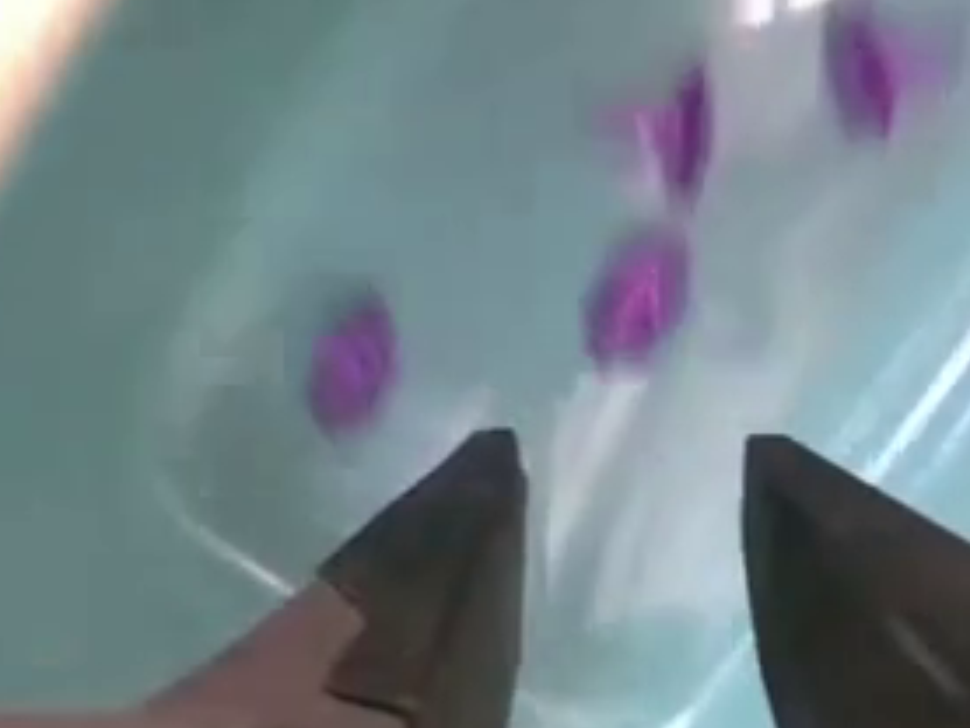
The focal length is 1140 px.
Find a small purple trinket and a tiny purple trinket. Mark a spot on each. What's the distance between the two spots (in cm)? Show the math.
Small purple trinket: at (642, 292), depth: about 18.9 cm
Tiny purple trinket: at (891, 61), depth: about 18.5 cm
Offset across the image: about 5.5 cm
Depth offset = 18.9 - 18.5 = 0.4 cm
Straight-line distance = sqrt(offset across the image^2 + depth offset^2) = sqrt(5.5^2 + 0.4^2) = 5.5 cm
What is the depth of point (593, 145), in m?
0.186
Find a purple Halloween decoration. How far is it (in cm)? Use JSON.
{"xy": [670, 124], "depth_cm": 18.6}
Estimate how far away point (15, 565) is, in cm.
19.4
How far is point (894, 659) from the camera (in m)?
0.070
